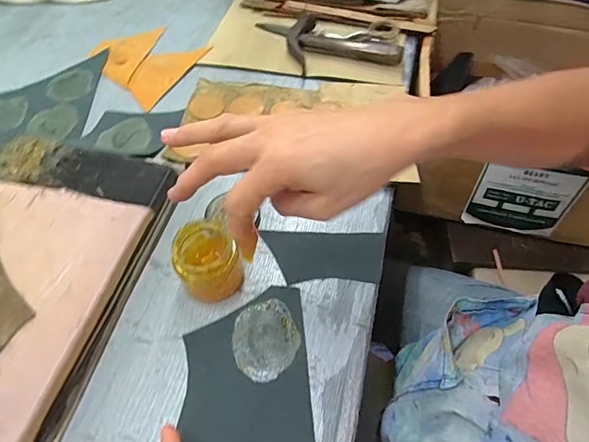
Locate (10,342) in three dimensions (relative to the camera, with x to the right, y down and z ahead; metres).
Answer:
(-0.230, 0.098, 0.364)

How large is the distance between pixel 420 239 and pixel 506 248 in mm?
385

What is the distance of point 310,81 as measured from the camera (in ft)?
1.928

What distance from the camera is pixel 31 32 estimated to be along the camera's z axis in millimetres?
699

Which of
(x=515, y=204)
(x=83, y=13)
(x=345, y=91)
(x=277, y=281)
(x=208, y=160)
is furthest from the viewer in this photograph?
(x=83, y=13)

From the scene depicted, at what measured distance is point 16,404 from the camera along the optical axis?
0.338m

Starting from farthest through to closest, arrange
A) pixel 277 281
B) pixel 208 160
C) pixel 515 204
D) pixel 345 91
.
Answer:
pixel 515 204
pixel 345 91
pixel 277 281
pixel 208 160

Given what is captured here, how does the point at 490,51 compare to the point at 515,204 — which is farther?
the point at 490,51

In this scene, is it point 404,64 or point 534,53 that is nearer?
point 404,64

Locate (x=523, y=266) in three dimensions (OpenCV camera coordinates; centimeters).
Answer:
(36.2, 7.1, 66.4)

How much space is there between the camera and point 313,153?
0.259 meters

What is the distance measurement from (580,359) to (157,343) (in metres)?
0.332

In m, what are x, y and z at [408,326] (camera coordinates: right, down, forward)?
(0.167, 0.151, 0.624)

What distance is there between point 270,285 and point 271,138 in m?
0.195

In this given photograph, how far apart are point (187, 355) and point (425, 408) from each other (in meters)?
0.232

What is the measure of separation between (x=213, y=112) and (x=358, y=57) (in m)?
0.226

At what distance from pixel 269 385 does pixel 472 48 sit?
28.15 inches

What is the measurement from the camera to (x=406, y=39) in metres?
0.621

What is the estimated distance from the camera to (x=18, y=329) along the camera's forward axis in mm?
369

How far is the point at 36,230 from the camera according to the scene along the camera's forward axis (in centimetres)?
41.6

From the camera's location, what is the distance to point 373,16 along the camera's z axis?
2.119 feet

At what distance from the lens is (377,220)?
457mm

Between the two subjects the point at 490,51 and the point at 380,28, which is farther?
the point at 490,51
